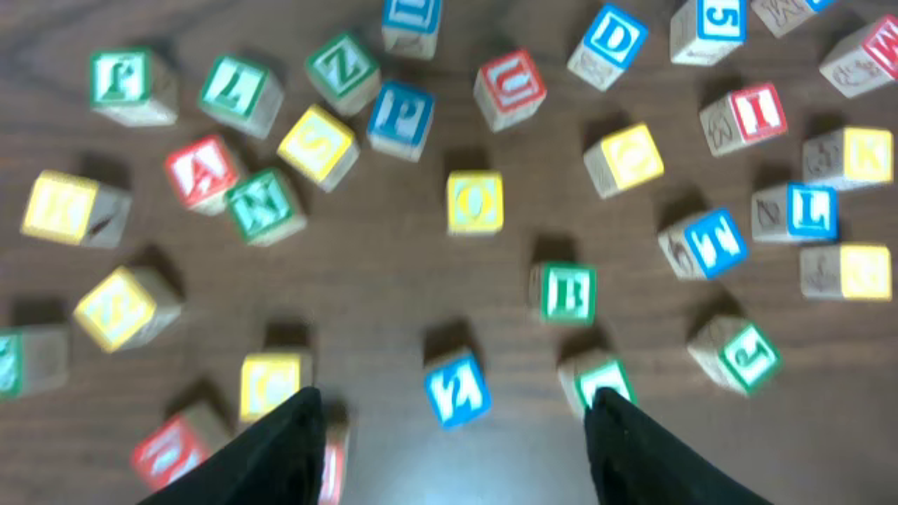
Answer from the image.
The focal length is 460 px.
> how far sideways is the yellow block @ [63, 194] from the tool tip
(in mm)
left: 200 mm
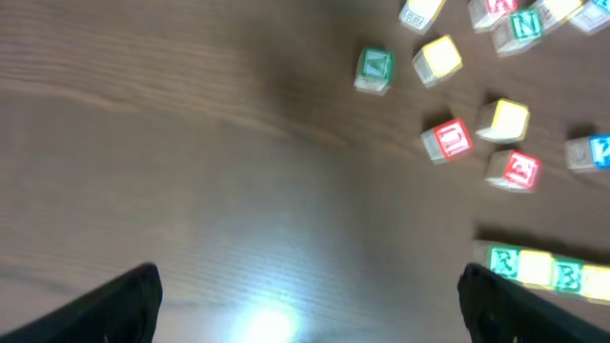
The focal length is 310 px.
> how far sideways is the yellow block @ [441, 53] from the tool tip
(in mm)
right: 130 mm
